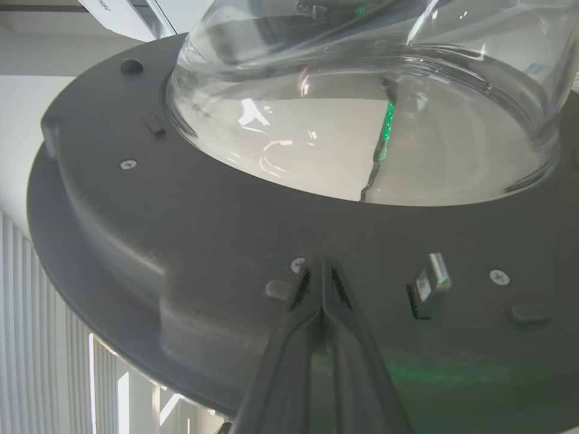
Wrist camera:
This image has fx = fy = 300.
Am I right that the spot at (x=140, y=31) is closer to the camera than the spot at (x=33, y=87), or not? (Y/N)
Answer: Y
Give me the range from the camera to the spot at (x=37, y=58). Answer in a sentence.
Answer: I'd say 1.5 metres.
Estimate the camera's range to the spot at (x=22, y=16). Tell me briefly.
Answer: Somewhere near 1.6 metres.
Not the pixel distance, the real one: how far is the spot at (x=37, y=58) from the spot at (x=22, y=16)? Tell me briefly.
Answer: Best guess: 0.3 metres.
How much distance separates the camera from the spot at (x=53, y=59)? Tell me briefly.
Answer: 1.5 metres from the camera.
